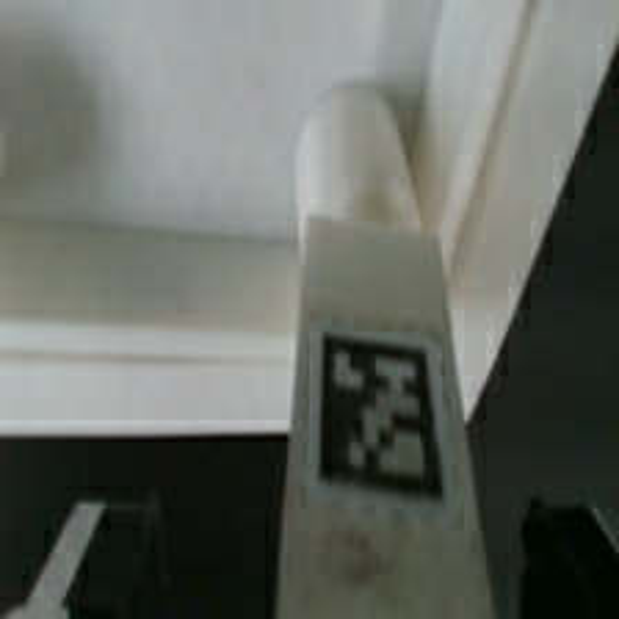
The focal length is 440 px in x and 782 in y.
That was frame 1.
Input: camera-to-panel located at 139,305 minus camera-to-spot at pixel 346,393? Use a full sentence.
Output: Along the optical axis, the panel located at 139,305 lies beyond the spot at pixel 346,393 by 0.047 meters.
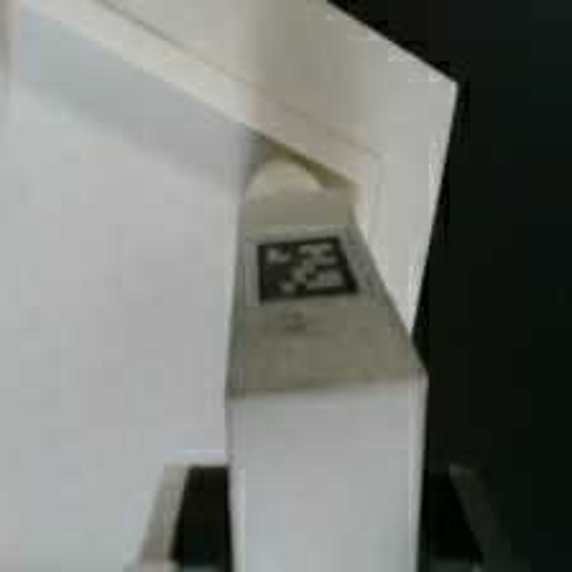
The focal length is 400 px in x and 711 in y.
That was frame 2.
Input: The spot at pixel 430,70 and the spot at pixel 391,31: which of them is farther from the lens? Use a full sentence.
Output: Comparing the spot at pixel 430,70 with the spot at pixel 391,31, the object at greater depth is the spot at pixel 391,31.
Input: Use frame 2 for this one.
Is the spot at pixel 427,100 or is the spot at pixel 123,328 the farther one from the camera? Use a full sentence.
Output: Measured from the camera, the farther of the spot at pixel 427,100 and the spot at pixel 123,328 is the spot at pixel 123,328.
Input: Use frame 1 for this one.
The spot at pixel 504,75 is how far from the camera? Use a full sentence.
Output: The distance between the lens and the spot at pixel 504,75 is 0.100 meters.
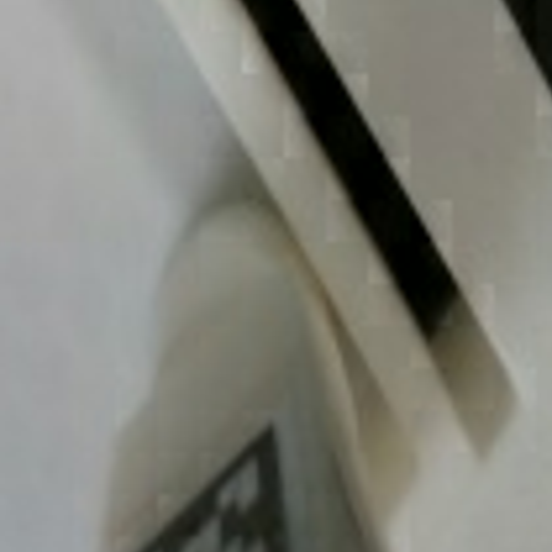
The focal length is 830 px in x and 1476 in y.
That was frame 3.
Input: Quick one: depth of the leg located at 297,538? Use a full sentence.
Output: From the viewpoint of this photo, the leg located at 297,538 is 0.080 meters away.
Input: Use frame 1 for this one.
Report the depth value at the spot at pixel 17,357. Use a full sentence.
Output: The camera's distance to the spot at pixel 17,357 comes out to 0.124 meters.
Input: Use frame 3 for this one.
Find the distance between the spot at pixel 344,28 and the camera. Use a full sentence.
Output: The range from the camera to the spot at pixel 344,28 is 0.115 meters.
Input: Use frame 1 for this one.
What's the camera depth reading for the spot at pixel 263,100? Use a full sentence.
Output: The distance between the lens and the spot at pixel 263,100 is 0.125 meters.
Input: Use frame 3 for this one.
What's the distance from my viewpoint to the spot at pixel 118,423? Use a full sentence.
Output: Relative to the camera, the spot at pixel 118,423 sits at a depth of 0.147 meters.
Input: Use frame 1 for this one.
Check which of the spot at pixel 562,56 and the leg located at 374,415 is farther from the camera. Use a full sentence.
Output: Of the spot at pixel 562,56 and the leg located at 374,415, the camera is farther from the spot at pixel 562,56.
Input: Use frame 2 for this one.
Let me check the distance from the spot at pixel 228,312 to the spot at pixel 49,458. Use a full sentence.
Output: The distance of the spot at pixel 228,312 from the spot at pixel 49,458 is about 0.075 meters.
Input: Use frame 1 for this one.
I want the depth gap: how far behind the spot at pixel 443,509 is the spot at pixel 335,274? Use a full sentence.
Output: Relative to the camera, the spot at pixel 335,274 is deeper than the spot at pixel 443,509 by 0.021 meters.
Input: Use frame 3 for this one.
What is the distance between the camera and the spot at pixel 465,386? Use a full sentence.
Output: Looking through the camera, the spot at pixel 465,386 is about 0.130 meters away.
